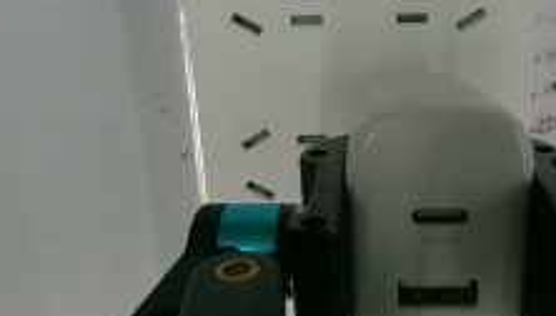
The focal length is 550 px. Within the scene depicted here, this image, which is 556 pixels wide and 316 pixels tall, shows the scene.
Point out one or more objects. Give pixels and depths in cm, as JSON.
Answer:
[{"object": "white USB charger", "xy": [439, 239], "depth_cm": 8.8}]

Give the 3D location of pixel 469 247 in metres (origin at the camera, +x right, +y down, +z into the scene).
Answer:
(0.032, 0.015, 0.087)

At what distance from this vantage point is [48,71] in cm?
17.2

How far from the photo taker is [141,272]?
0.619ft

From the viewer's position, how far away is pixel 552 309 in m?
0.079

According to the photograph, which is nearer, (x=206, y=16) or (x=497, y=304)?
(x=497, y=304)

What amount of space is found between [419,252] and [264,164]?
0.203ft

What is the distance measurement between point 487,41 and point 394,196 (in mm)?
62

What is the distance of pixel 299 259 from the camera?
0.080 meters

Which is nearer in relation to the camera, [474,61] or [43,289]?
[474,61]

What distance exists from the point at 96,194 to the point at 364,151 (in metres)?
0.118

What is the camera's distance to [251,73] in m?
0.137

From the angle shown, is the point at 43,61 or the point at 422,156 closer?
the point at 422,156

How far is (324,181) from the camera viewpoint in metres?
0.092

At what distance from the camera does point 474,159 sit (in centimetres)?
8.4

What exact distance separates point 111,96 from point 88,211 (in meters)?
0.039

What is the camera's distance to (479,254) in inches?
3.43

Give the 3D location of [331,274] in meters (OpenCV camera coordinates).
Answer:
(0.008, 0.017, 0.079)
